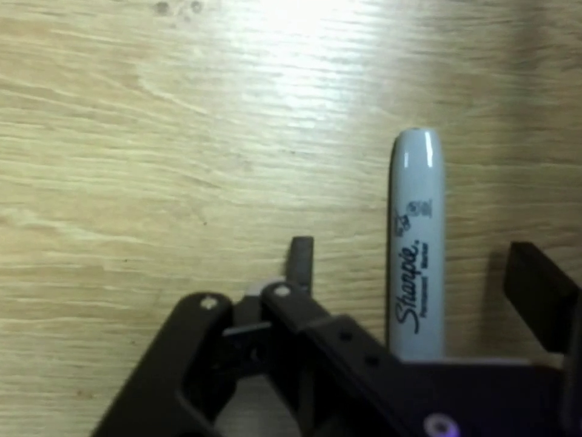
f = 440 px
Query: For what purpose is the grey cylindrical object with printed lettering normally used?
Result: It is normally used for writing or drawing permanent marks on surfaces.
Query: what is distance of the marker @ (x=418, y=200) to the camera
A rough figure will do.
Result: 6 inches
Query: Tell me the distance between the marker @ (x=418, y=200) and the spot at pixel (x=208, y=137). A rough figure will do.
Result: 3 inches
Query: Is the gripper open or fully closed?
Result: The gripper is open, with its fingers apart.
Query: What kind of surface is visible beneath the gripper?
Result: The surface is light brown with a visible wood grain.
